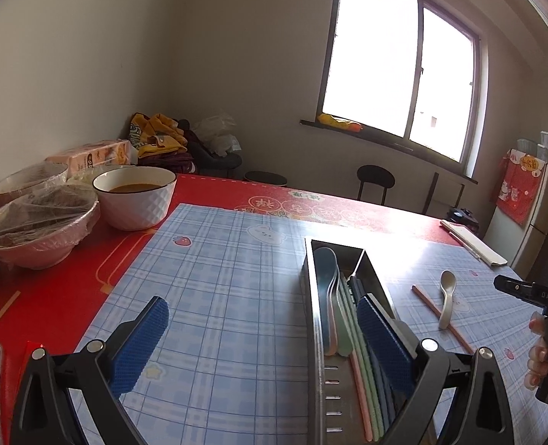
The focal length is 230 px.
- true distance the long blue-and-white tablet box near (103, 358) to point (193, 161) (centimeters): not in view
